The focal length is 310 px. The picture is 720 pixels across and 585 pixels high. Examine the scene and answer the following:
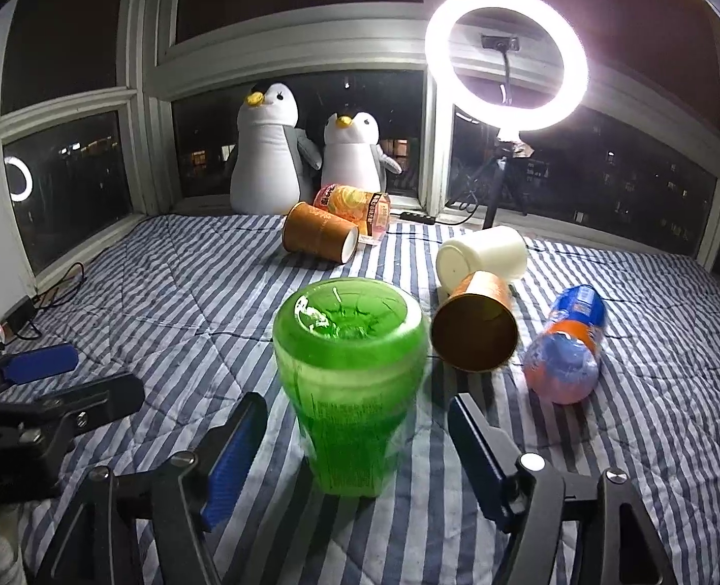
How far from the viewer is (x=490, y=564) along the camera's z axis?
0.113 m

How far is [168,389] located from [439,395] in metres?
0.226

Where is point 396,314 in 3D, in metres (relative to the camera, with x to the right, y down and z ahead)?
(0.013, 0.008, 0.115)

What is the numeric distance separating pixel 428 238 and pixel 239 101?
0.533 meters

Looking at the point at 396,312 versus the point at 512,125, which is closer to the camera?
the point at 396,312

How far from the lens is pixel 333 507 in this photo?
150 millimetres

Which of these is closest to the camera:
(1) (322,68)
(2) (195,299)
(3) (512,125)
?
(2) (195,299)

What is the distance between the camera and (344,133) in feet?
1.659

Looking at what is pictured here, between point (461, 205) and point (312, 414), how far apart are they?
58.0cm

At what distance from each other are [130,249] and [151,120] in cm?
37.8

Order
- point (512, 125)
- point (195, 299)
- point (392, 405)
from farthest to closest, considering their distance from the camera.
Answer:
point (512, 125), point (195, 299), point (392, 405)

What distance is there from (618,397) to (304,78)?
73.8cm

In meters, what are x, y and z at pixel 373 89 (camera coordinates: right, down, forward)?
(0.028, -0.419, 0.547)

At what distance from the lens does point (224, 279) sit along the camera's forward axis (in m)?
0.374

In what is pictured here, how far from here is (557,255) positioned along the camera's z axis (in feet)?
1.482

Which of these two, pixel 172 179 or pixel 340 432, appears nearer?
pixel 340 432

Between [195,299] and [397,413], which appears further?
[195,299]

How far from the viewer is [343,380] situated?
98 mm

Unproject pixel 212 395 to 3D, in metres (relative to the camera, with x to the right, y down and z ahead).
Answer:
(-0.121, 0.082, 0.226)

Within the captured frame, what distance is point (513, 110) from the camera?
15.73 inches

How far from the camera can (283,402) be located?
21.8 centimetres

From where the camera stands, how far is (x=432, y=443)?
19.0 cm

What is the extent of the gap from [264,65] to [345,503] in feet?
2.316
